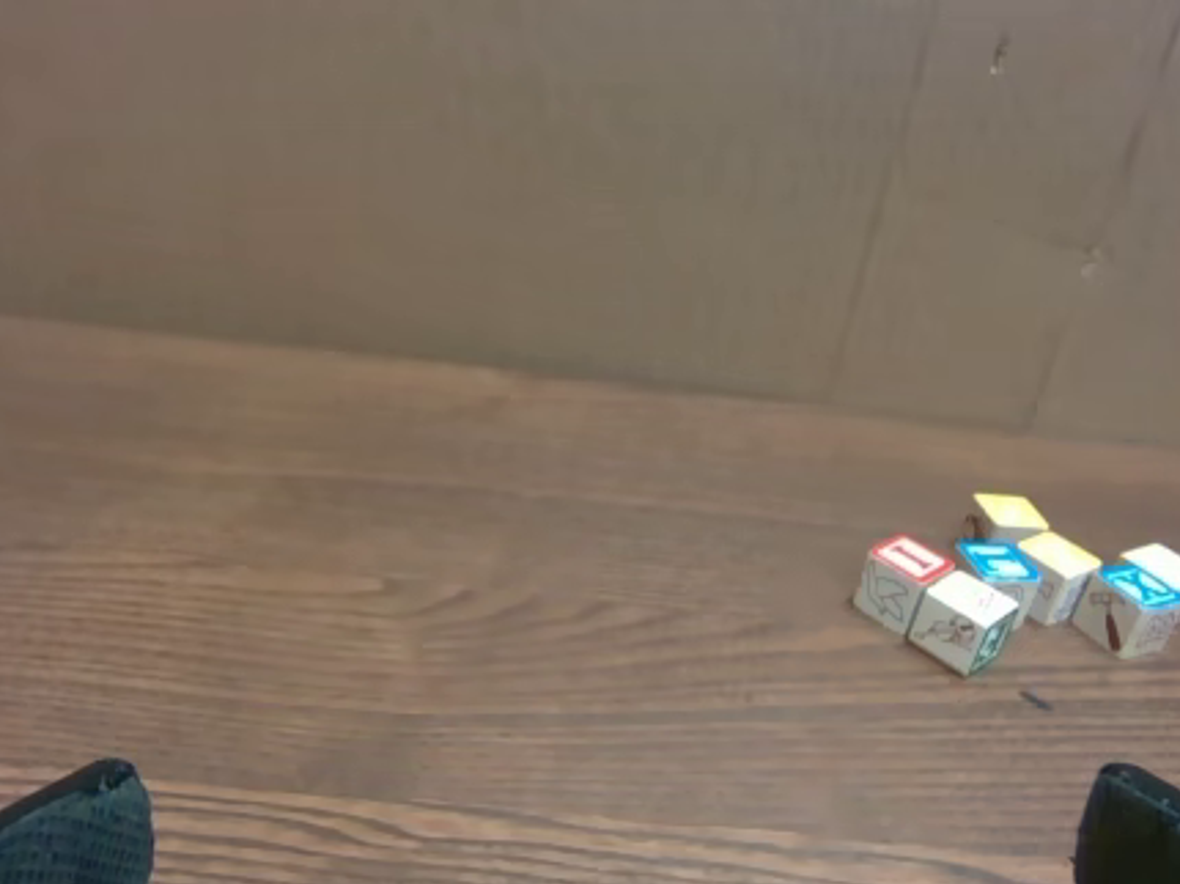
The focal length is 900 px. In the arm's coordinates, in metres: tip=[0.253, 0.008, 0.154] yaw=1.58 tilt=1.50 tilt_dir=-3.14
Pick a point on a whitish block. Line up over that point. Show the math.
Whitish block: at (961, 630)
Going straight down, the gripper lands: below the picture
Gap right in the picture: about 0.171 m
Gap up in the picture: about 0.233 m
Picture right, in the arm's axes = (cos(yaw), sin(yaw)) = (cos(1.58), sin(1.58)) = (-0.009, 1.000)
Picture up, in the arm's axes = (-sin(yaw), cos(yaw)) = (-1.000, -0.009)
Move = gap right * picture right + gap up * picture up = 0.171 * (-0.009, 1.000) + 0.233 * (-1.000, -0.009) = (-0.235, 0.169) m
Goal = tip + move = (0.253, 0.008) + (-0.235, 0.169) = (0.018, 0.177) m
Length of the move = sqrt((-0.235)^2 + 0.169^2) = 0.289 m
Already lined up (within 0.02 m)? 0.289 >= 0.02, so no
